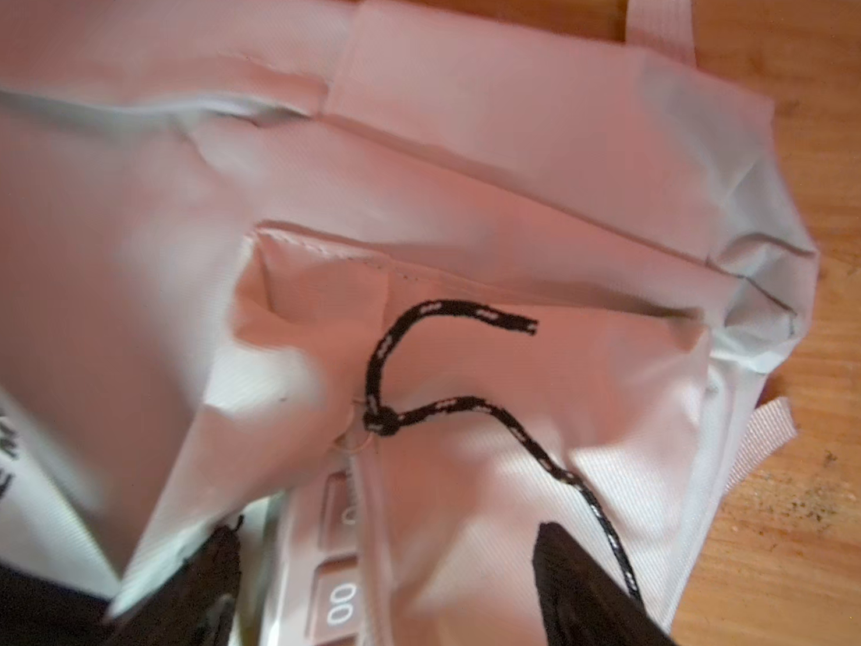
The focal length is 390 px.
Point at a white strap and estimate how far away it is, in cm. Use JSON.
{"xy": [663, 20], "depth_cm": 15.4}
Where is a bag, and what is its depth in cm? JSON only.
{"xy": [221, 193], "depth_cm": 13.3}
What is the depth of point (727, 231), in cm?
14.8
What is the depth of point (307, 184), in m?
0.131
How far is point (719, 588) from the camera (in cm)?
18.7
